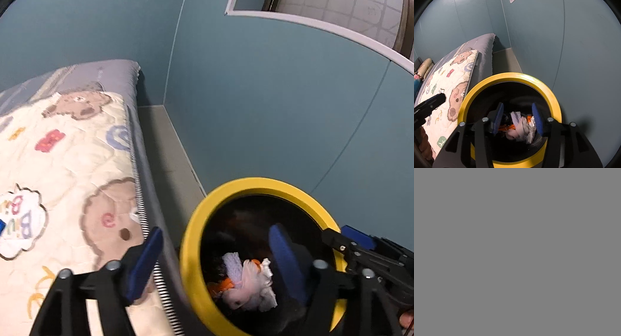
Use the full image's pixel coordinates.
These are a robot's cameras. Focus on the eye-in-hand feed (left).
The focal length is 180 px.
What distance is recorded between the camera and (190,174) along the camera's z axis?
1047mm

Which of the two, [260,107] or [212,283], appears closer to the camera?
[212,283]

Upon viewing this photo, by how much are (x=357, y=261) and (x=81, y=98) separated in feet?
2.213

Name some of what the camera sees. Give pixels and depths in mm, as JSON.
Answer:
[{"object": "bed quilt", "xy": [62, 170], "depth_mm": 255}, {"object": "yellow-rimmed bin", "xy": [195, 279], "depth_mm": 162}]

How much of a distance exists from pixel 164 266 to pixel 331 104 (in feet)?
1.402

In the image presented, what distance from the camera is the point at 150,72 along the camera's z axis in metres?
1.371

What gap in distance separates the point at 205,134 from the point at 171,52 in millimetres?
972

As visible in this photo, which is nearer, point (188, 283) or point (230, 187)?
point (188, 283)

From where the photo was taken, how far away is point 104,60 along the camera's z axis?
1093mm

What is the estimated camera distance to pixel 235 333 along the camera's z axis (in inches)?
4.88

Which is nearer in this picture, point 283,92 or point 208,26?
point 283,92

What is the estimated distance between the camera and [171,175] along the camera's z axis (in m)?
1.021

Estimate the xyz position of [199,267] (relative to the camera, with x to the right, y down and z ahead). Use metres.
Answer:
(-0.009, 0.107, 0.174)

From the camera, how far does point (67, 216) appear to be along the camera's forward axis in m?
0.200

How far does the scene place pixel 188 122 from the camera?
1.074 metres

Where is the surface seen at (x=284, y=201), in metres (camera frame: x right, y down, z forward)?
(0.138, 0.059, 0.301)

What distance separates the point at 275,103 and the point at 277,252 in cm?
45.0

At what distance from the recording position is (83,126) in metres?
0.346
